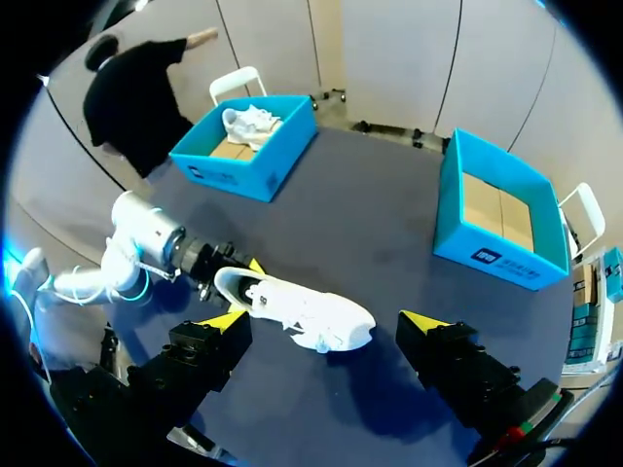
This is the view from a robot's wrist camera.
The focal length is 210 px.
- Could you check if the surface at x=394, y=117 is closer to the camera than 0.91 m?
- no
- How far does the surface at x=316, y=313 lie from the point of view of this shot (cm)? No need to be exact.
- 31 cm
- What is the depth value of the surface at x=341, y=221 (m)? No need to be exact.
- 0.46 m
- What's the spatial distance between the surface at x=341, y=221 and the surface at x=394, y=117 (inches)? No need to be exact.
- 61 in
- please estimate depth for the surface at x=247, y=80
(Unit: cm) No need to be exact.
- 126 cm
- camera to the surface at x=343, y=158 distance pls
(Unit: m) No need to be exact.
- 0.55 m
